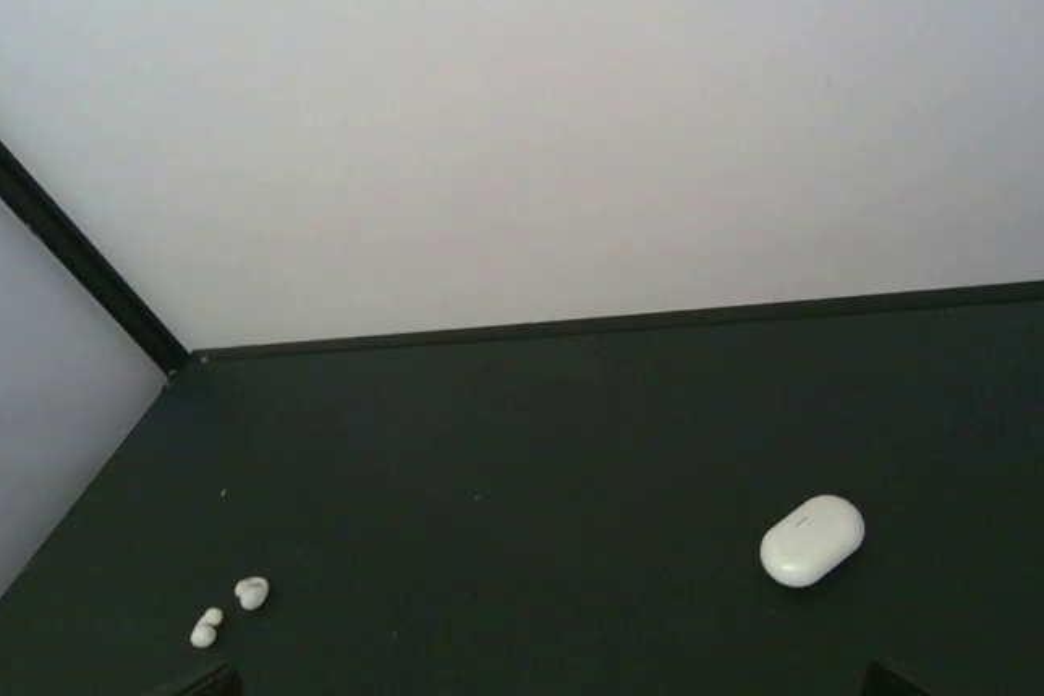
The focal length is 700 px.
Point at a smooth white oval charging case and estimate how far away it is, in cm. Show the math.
Position in the image: (816, 534)
Opposite edges: (770, 573), (855, 506)
Size in pixels = √((855 − 770)² + (573 − 506)²) = 108 px
Real size ≈ 6.6 cm
Depth = focal length × real size ÷ size in pixels = 700 × 6.6 ÷ 108 = 42.8 cm
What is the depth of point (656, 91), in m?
0.506
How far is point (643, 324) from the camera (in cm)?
64.3
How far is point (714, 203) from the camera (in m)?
0.557
